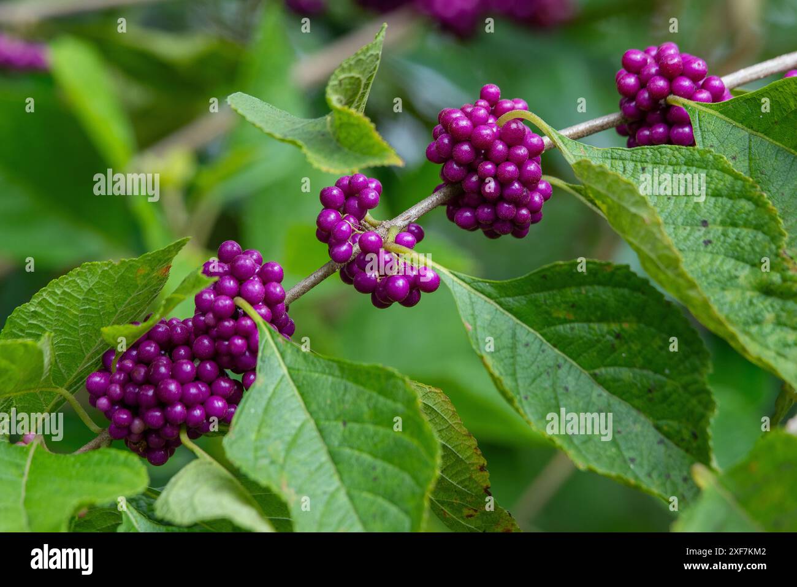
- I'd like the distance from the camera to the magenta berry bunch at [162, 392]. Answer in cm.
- 24.2 centimeters.
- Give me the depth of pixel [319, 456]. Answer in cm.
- 22.7 centimeters.
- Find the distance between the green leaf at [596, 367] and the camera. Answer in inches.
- 9.6 inches.
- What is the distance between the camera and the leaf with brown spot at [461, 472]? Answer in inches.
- 10.0 inches.
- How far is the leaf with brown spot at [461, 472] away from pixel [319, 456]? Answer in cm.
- 4.0 centimeters.
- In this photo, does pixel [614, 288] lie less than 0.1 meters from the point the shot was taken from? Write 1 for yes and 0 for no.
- 0
